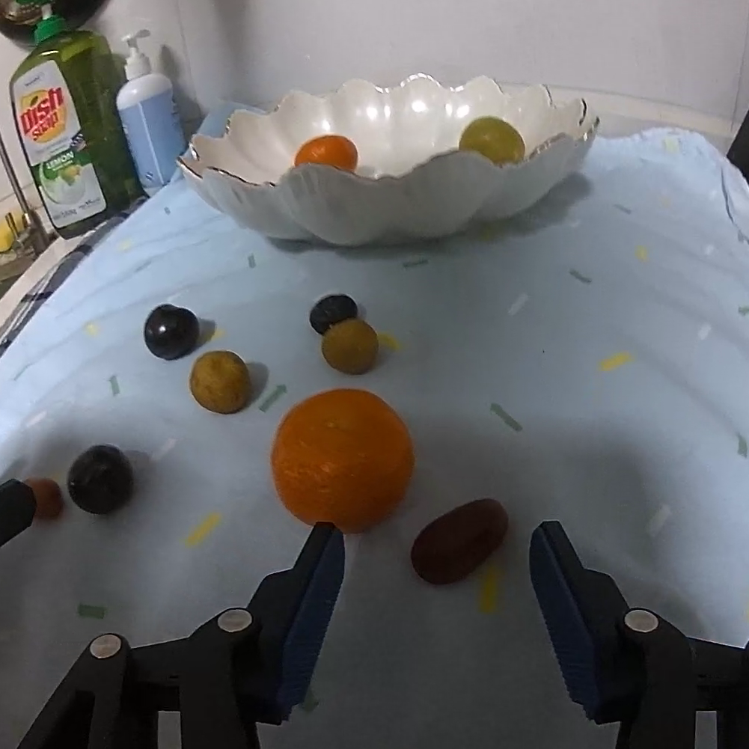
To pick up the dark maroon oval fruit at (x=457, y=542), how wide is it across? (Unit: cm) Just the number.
1.9
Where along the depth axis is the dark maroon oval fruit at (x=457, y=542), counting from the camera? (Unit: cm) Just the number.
13.0
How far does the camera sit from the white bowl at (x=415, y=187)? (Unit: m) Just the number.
0.193
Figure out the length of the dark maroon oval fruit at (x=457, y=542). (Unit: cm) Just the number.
3.3
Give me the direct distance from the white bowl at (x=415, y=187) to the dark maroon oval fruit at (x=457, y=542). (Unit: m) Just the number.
0.154
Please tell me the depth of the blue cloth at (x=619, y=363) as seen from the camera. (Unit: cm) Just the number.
18.8
